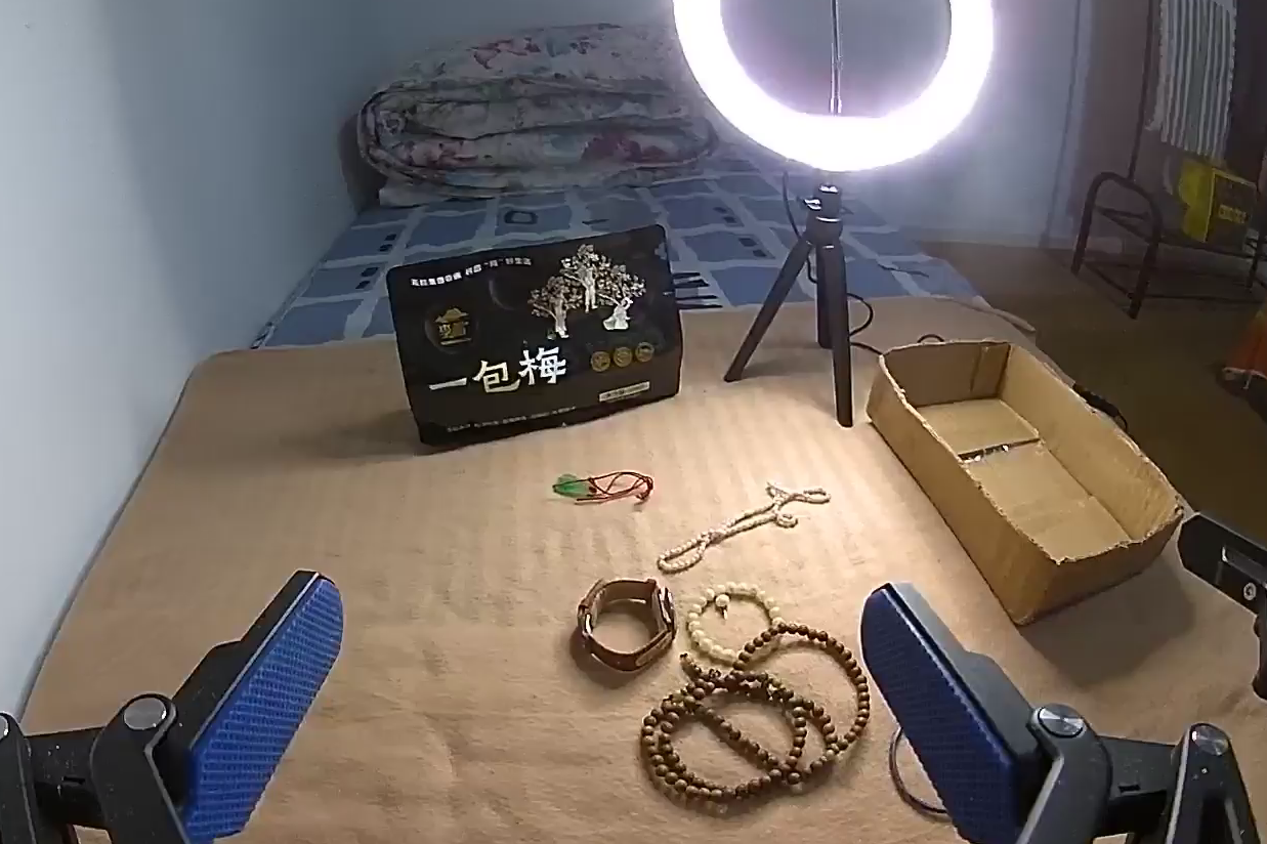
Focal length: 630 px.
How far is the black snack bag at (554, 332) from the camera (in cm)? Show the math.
Actual span: about 23.6 cm
Endpoints: (399, 359), (679, 311)
Span in pixels = sqrt((679 - 399)^2 + (359 - 311)^2) = 284 px
Depth = focal length * actual span / span in pixels = 630 * 23.6 / 284 = 52.4 cm
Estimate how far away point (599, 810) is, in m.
0.27
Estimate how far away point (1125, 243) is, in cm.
179.7
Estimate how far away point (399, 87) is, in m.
1.03
